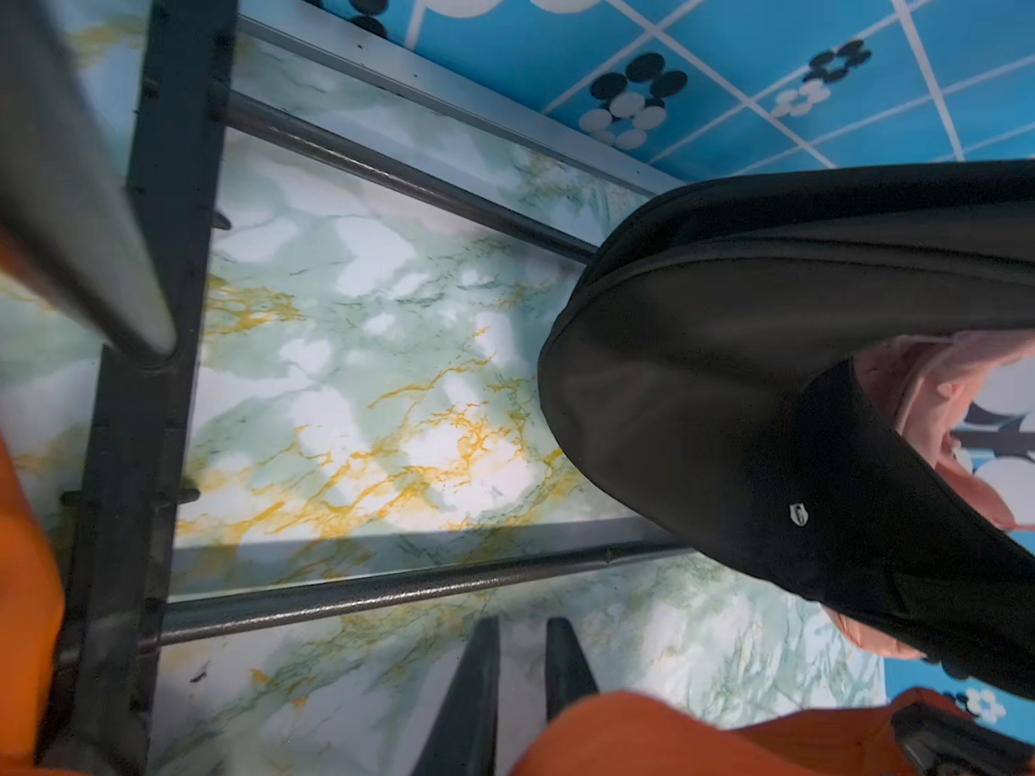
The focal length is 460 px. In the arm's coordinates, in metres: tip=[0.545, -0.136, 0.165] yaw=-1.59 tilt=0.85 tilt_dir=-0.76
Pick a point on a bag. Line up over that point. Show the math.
Bag: at (948, 240)
Where the gripper would land: (319, 535)
Offset right in the picture: about 0.100 m
Offset up in the picture: about 0.089 m
Picture right, in the arm's axes = (cos(yaw), sin(yaw)) = (cos(-1.59), sin(-1.59)) = (-0.019, -1.000)
Picture up, in the arm's axes = (-sin(yaw), cos(yaw)) = (1.000, -0.019)
Move = offset right * picture right + offset up * picture up = 0.100 * (-0.019, -1.000) + 0.089 * (1.000, -0.019) = (0.087, -0.102) m
New position = tip + move = (0.545, -0.136) + (0.087, -0.102) = (0.632, -0.238) m
Length of the move = sqrt(0.087^2 + (-0.102)^2) = 0.134 m
Lined up already (within 0.02 m)? 0.134 >= 0.02, so no
